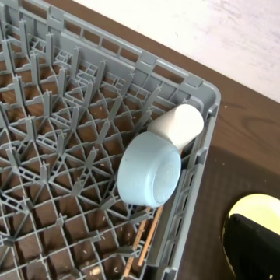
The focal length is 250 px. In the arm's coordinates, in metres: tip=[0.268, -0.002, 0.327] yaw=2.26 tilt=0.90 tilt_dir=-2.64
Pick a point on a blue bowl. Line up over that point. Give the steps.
Blue bowl: pixel (149, 169)
Where the gripper would land: (56, 247)
Error right in the image ≈ 0.110 m
Error up in the image ≈ 0.099 m
Image right, in the arm's axes = (cos(yaw), sin(yaw)) = (cos(2.26), sin(2.26)) = (-0.636, 0.772)
Image up, in the arm's axes = (-sin(yaw), cos(yaw)) = (-0.772, -0.636)
Move = error right × image right + error up × image up = 0.110 × (-0.636, 0.772) + 0.099 × (-0.772, -0.636) = (-0.146, 0.022) m
Target = tip + move = (0.268, -0.002) + (-0.146, 0.022) = (0.122, 0.020) m
Length of the move = √((-0.146)² + 0.022²) = 0.148 m
Lined up before the move (within 0.02 m)? 0.148 ≥ 0.02, so no
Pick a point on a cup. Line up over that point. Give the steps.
Cup: pixel (178, 124)
Where the gripper would land: (56, 247)
Error right in the image ≈ 0.173 m
Error up in the image ≈ 0.188 m
Image right, in the arm's axes = (cos(yaw), sin(yaw)) = (cos(2.26), sin(2.26)) = (-0.636, 0.772)
Image up, in the arm's axes = (-sin(yaw), cos(yaw)) = (-0.772, -0.636)
Move = error right × image right + error up × image up = 0.173 × (-0.636, 0.772) + 0.188 × (-0.772, -0.636) = (-0.255, 0.014) m
Target = tip + move = (0.268, -0.002) + (-0.255, 0.014) = (0.013, 0.012) m
Length of the move = √((-0.255)² + 0.014²) = 0.255 m
Lined up before the move (within 0.02 m)? 0.255 ≥ 0.02, so no
